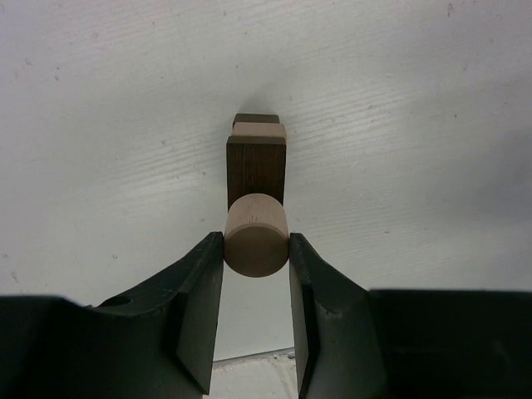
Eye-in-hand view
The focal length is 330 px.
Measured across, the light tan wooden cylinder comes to 0.027 meters.
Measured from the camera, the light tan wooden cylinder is 0.138 meters away.
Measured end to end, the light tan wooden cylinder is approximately 0.039 meters.
